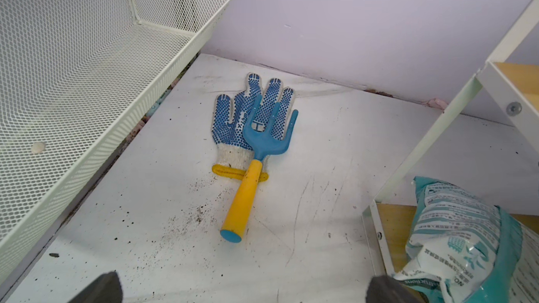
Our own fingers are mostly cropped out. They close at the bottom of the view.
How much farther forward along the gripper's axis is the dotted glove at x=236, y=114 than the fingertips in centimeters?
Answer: 32.8 cm.
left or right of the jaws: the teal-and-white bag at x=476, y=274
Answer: Right.
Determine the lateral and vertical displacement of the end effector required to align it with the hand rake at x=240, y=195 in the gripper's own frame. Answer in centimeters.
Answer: Left: 1.0 cm, down: 10.5 cm.
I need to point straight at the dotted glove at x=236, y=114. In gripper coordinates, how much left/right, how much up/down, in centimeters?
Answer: Left: 2.0 cm, down: 6.2 cm.
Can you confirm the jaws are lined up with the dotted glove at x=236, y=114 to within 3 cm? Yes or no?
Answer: No.
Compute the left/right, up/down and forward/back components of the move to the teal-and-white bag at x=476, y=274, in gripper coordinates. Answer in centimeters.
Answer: Right: 15.4 cm, down: 6.6 cm, forward: 5.7 cm.
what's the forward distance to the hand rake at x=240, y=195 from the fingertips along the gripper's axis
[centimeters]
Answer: 18.8 cm.
